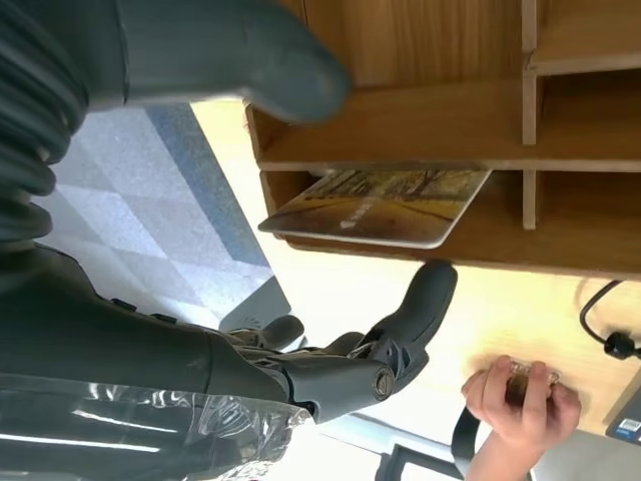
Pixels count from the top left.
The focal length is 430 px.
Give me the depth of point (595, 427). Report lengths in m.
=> That's 0.483 metres.
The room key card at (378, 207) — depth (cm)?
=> It's roughly 11.8 centimetres from the lens.
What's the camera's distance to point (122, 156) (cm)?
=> About 199.0 centimetres.
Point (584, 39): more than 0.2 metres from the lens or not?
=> No
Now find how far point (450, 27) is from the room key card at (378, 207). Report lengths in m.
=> Around 0.096 metres, point to point.
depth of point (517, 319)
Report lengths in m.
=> 0.391 metres, roughly.
